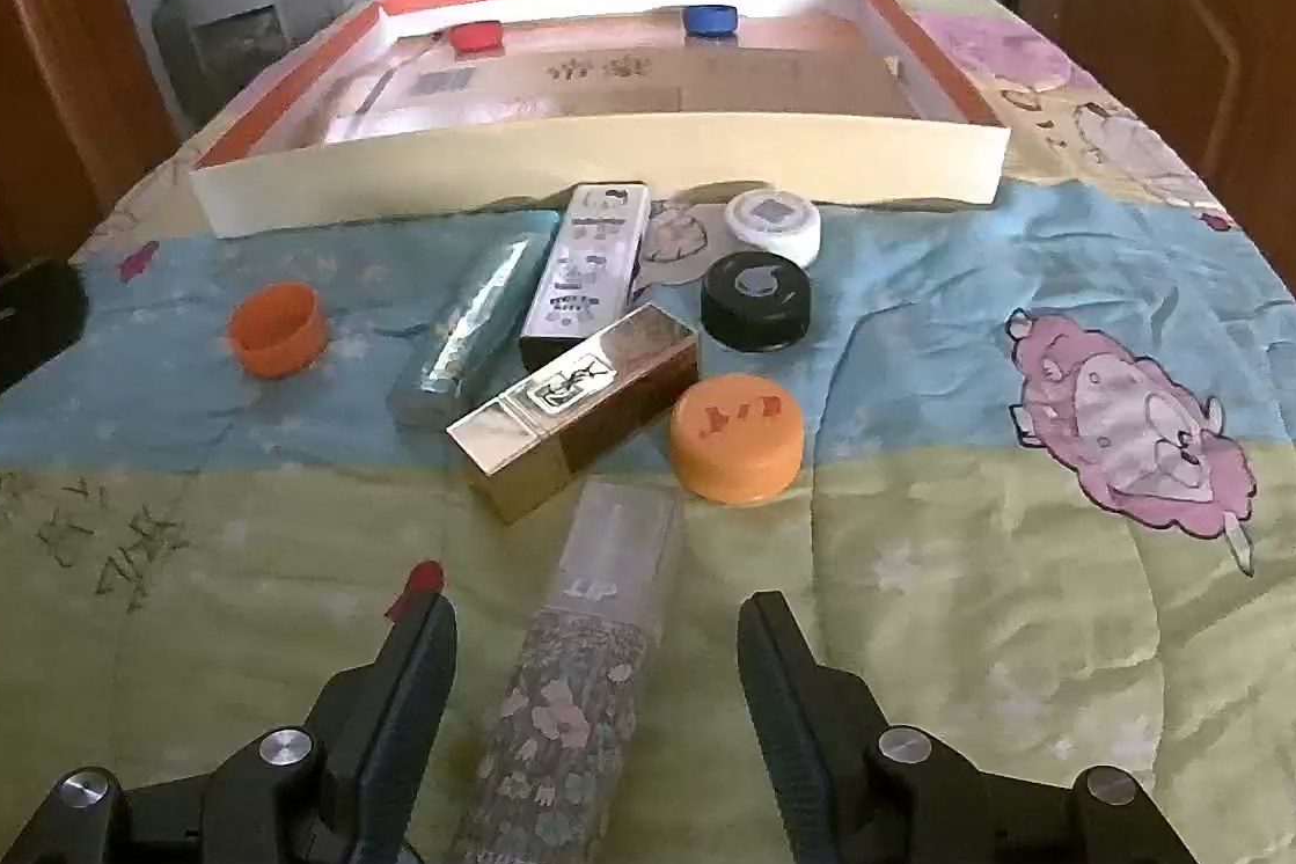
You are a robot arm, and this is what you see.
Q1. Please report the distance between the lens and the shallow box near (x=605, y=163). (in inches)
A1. 8.8 inches

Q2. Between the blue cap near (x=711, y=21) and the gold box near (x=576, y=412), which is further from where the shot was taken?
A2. the blue cap

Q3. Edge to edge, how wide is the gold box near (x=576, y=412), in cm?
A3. 2.3 centimetres

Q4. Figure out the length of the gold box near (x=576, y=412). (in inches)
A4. 2.4 inches

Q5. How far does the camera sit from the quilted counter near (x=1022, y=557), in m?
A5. 0.133 metres

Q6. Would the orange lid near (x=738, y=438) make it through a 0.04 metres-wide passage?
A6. yes

